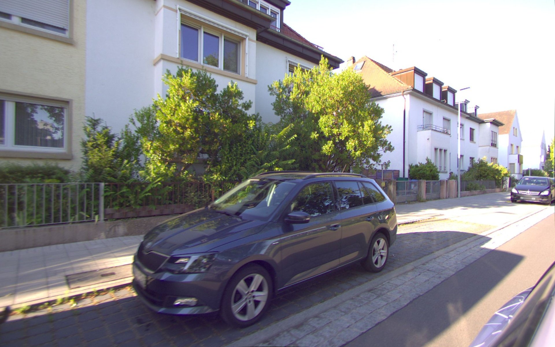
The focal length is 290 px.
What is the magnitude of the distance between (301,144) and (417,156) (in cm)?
1470

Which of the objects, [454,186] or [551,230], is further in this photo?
[454,186]

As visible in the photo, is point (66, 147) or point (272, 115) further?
point (272, 115)

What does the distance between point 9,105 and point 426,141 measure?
23157mm

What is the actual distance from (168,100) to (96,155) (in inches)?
78.5

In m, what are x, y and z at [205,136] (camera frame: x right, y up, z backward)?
(-1.75, 0.83, -7.40)

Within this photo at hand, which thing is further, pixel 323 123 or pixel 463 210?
pixel 463 210

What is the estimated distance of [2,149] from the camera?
7.09 m

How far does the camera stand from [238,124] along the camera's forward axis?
7.78m

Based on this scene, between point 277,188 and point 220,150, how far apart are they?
3335 millimetres

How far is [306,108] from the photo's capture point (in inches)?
382

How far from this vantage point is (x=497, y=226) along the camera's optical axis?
27.5 feet

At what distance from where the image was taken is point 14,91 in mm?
7093

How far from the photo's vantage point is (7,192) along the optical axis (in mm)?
5857

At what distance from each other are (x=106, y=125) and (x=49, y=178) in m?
1.85

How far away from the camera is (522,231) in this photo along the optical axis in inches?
305

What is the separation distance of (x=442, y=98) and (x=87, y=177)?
2951 cm

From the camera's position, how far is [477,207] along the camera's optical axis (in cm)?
1270

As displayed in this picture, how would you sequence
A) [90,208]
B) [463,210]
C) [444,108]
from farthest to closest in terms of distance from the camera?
[444,108] → [463,210] → [90,208]

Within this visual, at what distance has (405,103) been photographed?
2138cm

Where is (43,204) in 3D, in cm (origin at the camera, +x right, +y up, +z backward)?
(-430, -62, -536)

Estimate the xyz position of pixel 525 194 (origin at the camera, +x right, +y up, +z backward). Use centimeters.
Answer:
(1458, -134, -1660)

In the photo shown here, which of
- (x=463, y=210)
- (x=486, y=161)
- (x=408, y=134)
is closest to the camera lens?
(x=463, y=210)
